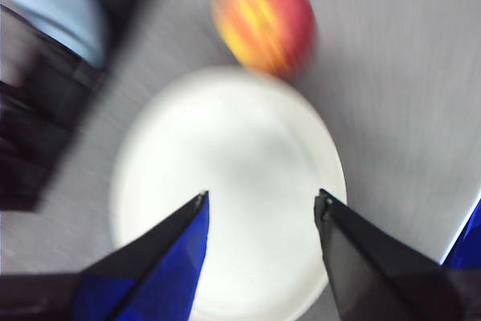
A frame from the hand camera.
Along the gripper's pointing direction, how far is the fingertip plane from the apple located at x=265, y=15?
153 millimeters
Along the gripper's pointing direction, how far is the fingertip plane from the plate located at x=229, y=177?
165 millimeters
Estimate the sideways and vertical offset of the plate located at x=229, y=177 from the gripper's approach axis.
29 millimeters to the left, 78 millimeters down
